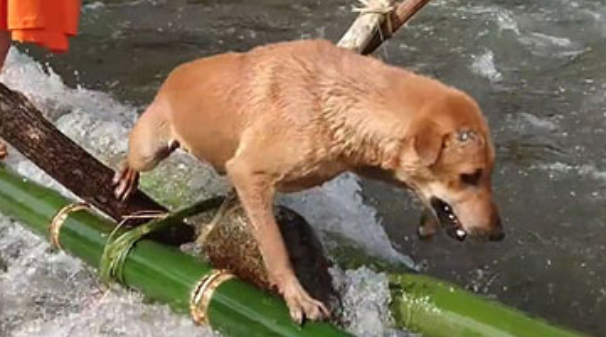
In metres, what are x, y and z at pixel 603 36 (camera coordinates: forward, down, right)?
(7.98, -0.99, 2.25)

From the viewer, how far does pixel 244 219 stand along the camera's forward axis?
3.54 metres

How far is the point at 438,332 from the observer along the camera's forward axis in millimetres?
3243

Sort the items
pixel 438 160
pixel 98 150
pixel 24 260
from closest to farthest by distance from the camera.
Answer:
pixel 438 160, pixel 24 260, pixel 98 150

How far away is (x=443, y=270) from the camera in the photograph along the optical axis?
14.3 feet

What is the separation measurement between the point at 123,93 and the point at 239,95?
316 centimetres

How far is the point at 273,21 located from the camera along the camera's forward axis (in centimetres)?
829

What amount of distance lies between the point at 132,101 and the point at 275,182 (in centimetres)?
315

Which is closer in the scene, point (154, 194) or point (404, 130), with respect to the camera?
point (404, 130)

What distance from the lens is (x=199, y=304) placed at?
341cm

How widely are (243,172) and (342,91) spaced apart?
1.29 feet

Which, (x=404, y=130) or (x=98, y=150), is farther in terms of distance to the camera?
(x=98, y=150)

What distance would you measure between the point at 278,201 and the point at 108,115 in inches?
68.8

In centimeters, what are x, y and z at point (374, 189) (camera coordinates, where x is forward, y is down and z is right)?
(510, 10, 34)

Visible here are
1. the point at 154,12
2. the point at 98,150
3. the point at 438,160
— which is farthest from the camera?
the point at 154,12

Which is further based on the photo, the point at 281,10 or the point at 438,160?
the point at 281,10

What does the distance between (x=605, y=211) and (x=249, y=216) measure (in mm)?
2259

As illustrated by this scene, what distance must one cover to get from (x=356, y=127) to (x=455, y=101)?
0.31 meters

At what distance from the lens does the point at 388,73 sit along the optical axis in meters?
3.24

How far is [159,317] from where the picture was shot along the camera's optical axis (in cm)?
366

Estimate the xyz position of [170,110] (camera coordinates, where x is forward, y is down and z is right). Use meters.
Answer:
(3.69, -0.20, -0.46)

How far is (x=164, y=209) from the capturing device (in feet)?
13.3

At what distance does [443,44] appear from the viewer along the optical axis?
7.58 metres
